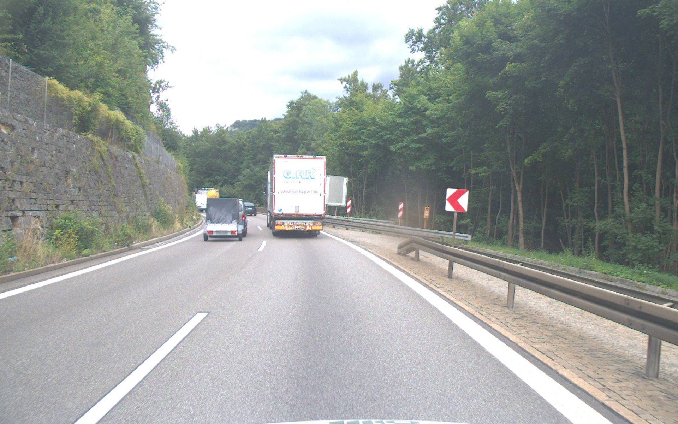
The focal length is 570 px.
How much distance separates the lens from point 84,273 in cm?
1313

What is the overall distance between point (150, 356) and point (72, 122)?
18233 mm

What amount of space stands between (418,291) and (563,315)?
250 cm

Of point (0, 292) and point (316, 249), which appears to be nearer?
point (0, 292)

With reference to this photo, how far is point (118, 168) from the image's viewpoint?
79.8 ft

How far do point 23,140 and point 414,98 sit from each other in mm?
35263

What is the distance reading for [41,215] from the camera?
51.4 feet

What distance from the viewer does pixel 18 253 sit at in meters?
12.9

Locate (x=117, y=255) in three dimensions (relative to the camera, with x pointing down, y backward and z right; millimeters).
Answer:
(1381, -17477, -6969)

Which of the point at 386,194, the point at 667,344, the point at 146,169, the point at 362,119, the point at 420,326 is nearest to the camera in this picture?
the point at 667,344

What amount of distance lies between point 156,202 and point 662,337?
28.8 meters

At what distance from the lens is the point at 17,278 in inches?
460

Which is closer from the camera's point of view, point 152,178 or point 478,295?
point 478,295

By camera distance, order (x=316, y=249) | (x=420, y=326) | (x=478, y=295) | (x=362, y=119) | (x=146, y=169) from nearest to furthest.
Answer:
(x=420, y=326), (x=478, y=295), (x=316, y=249), (x=146, y=169), (x=362, y=119)

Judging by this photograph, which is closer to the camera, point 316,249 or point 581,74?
point 316,249

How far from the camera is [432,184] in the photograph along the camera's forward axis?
49.6 meters

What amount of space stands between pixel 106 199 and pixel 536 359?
19267mm

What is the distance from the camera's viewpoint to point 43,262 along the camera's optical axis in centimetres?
1318

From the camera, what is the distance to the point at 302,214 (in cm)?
2710

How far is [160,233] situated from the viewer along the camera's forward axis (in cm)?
2652

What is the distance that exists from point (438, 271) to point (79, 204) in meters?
11.9

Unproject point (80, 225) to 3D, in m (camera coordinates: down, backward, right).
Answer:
(0.46, -16.42, -7.61)

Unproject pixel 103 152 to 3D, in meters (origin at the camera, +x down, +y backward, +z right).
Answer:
(-2.10, -22.50, -9.50)
